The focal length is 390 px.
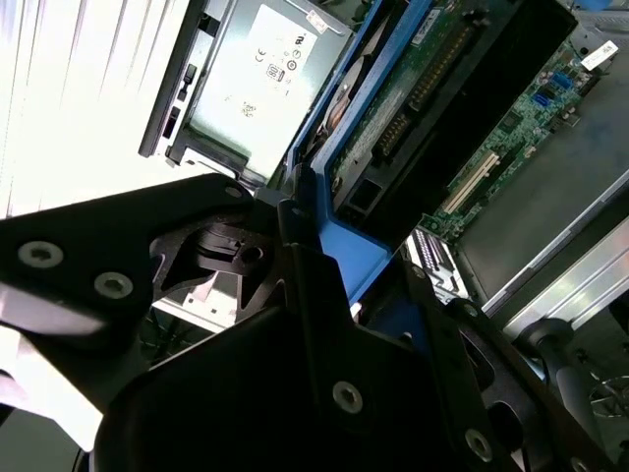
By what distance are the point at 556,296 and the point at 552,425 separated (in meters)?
0.560

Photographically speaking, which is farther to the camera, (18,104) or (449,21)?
(18,104)

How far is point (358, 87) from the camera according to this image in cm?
17.9

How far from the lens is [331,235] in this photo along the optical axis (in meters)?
0.126

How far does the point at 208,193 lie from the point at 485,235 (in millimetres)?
411

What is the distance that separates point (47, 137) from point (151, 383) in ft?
1.768

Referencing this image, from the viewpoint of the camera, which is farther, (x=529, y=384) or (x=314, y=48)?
(x=314, y=48)

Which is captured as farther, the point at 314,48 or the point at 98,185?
the point at 98,185

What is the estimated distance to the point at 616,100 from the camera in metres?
0.365

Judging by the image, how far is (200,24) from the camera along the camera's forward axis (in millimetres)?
258

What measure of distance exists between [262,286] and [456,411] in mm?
54

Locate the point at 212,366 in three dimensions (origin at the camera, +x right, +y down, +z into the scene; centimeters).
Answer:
(-1.7, 2.3, 6.7)

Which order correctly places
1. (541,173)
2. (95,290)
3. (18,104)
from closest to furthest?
(95,290) → (541,173) → (18,104)

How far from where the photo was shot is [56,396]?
2.61 inches

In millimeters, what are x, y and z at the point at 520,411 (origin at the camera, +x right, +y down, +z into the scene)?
(52, 45, 97)

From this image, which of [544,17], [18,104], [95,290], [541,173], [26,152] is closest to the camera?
[95,290]

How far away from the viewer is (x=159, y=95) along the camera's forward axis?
27.8cm

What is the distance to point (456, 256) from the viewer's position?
1.575ft

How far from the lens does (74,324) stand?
0.207 ft

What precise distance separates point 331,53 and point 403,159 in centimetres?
18.3

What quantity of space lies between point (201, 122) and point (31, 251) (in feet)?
0.829

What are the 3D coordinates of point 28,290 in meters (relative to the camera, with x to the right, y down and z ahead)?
(-0.045, 0.009, 0.061)

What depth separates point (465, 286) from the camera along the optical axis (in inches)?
16.83
